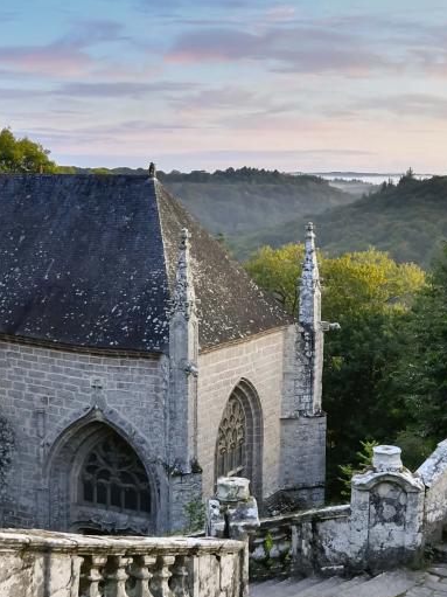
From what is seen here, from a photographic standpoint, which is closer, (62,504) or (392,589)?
(392,589)

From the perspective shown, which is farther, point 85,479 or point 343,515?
point 85,479

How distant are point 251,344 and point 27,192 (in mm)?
6436

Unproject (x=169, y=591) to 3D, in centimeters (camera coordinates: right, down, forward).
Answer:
(-39, 214, 642)

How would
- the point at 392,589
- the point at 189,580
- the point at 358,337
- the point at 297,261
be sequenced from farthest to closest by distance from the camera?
the point at 297,261, the point at 358,337, the point at 392,589, the point at 189,580

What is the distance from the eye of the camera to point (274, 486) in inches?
810

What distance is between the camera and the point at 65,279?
749 inches

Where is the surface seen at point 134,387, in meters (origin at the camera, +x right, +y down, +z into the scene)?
(-1.72, 1.73, 17.39)

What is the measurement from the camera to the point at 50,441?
18.4 metres

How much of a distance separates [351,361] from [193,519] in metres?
15.6

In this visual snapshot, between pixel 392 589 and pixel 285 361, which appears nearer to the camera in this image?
pixel 392 589

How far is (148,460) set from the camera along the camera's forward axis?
17394mm

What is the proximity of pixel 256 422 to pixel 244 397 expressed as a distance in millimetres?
675

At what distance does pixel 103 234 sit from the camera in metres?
19.4

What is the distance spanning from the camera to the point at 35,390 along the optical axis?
732 inches

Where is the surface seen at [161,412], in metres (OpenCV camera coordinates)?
(-1.19, 2.20, 17.17)

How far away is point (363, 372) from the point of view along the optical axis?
3060 cm

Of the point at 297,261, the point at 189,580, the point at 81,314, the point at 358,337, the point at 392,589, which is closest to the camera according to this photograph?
the point at 189,580

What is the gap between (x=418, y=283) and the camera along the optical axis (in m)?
46.5

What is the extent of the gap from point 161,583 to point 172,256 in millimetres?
12504

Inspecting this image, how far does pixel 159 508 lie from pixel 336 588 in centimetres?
836

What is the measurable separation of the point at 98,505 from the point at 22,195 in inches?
293

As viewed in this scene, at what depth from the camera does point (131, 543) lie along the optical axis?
593 centimetres
